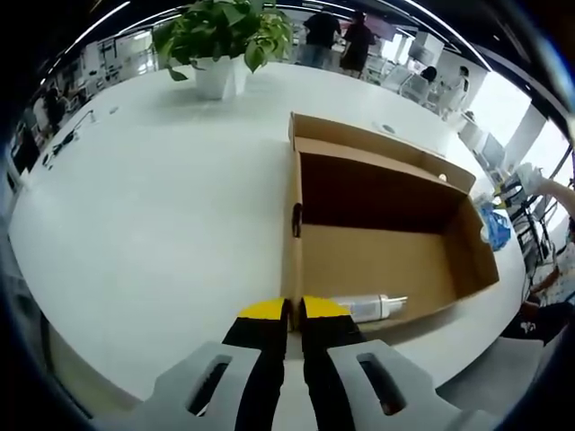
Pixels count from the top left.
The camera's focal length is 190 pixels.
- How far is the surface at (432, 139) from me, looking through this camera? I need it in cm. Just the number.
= 52.8
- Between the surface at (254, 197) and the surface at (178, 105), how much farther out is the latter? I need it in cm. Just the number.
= 13.2
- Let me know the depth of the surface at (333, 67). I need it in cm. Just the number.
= 222.3
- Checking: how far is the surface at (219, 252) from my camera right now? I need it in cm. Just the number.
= 19.9
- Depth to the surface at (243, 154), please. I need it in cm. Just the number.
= 29.3
